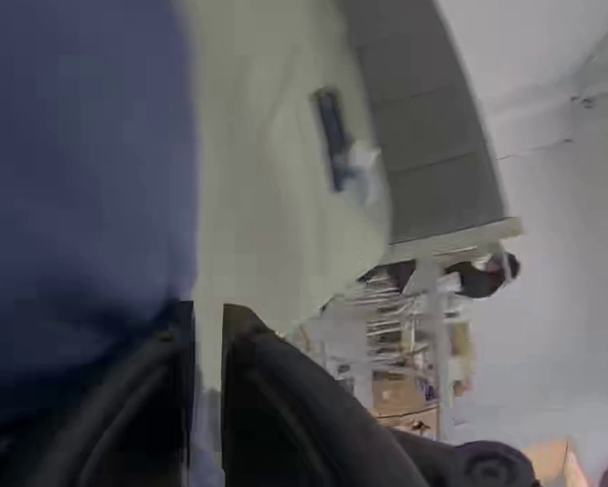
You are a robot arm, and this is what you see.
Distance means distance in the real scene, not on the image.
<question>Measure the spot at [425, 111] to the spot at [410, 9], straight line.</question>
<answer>27.0 centimetres.</answer>
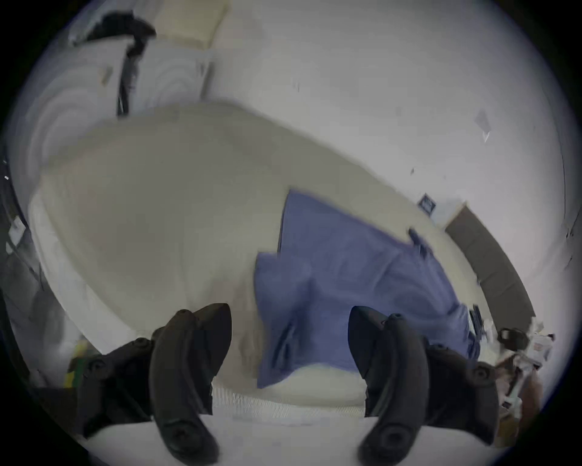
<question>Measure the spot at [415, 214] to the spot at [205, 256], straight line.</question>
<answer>116.9 centimetres.</answer>
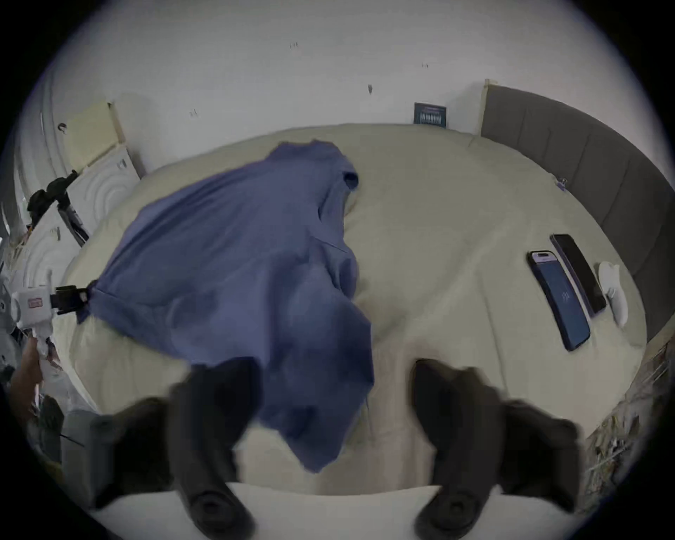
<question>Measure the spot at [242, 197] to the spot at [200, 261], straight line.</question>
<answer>12.9 centimetres.</answer>
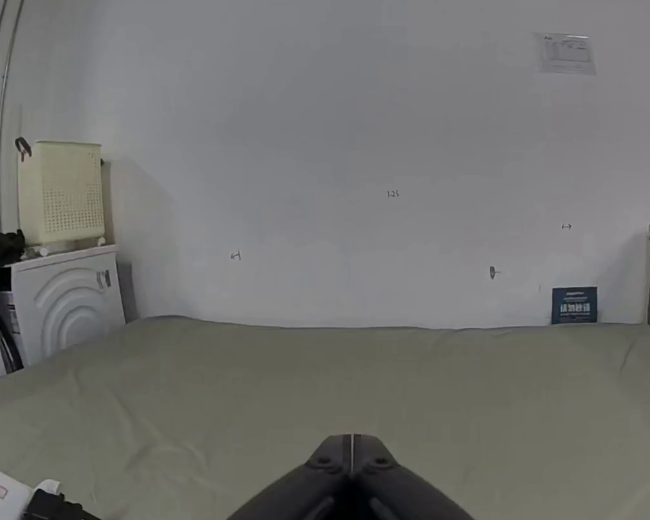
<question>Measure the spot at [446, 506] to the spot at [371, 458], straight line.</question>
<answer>2.8 centimetres.</answer>
